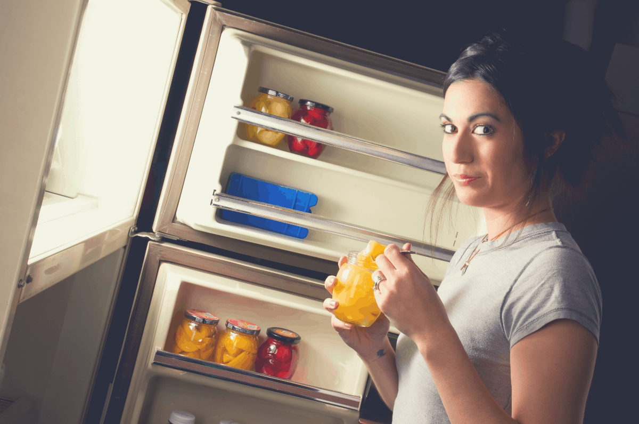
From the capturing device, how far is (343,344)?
1384mm

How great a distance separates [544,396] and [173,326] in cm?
104

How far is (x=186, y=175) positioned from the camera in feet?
4.01

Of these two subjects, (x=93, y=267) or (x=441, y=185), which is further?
(x=93, y=267)

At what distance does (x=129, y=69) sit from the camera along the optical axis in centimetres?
123

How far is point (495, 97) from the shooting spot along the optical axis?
0.75 m

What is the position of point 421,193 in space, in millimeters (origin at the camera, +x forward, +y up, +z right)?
(1375, 56, 308)

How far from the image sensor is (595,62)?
1495 millimetres

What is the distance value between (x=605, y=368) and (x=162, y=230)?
4.64 feet

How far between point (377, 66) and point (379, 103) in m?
0.18

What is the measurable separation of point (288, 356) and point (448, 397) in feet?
2.30

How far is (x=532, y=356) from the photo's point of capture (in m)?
0.59

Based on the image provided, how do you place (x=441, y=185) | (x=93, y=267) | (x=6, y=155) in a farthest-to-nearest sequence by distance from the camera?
1. (x=93, y=267)
2. (x=441, y=185)
3. (x=6, y=155)

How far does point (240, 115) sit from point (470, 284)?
0.69m

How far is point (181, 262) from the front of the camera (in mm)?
1239

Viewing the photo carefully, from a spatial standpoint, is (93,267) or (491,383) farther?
(93,267)

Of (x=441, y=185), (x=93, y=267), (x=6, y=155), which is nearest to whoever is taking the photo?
(x=6, y=155)

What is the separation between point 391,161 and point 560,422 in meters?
0.85

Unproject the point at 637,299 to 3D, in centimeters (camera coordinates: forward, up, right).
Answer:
(143, -27, 100)

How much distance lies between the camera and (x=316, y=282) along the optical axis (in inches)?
49.8

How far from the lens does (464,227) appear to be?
140cm

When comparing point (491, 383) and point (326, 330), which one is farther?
point (326, 330)

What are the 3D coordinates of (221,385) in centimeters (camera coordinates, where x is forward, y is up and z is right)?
(123, -47, -26)
